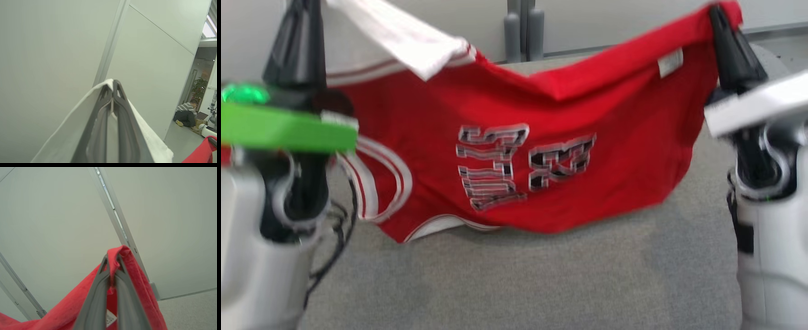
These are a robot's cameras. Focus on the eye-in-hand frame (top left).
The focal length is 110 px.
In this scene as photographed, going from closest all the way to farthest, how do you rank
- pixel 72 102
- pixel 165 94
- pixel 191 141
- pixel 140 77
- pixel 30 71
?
pixel 30 71, pixel 72 102, pixel 140 77, pixel 165 94, pixel 191 141

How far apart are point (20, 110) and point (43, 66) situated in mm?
217

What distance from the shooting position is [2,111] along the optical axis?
1.455 feet

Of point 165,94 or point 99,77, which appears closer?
point 99,77

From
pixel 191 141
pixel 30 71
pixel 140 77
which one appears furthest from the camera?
pixel 191 141

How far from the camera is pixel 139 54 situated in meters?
0.688

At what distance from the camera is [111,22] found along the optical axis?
0.550 m

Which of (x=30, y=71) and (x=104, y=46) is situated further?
(x=104, y=46)

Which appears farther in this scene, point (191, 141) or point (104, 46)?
point (191, 141)

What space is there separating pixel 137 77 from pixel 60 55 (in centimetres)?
48.0

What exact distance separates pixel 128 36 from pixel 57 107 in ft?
1.736

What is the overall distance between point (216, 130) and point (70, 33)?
10.247 feet

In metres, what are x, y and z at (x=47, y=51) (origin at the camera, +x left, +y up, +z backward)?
(0.251, 0.123, -0.446)

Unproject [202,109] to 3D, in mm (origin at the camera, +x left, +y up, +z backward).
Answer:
(-2355, -698, -2701)

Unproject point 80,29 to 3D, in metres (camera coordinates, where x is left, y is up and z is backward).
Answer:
(0.126, 0.235, -0.485)

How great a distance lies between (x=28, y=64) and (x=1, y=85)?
0.427ft

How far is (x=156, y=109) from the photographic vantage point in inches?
35.52

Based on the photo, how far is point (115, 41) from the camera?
0.588 meters

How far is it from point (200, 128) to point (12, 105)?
3.124 meters

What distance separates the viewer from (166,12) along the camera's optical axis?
0.711 metres

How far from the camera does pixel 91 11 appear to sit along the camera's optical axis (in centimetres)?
49.0

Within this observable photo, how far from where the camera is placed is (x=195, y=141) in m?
1.980

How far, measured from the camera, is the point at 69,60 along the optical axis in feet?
1.639
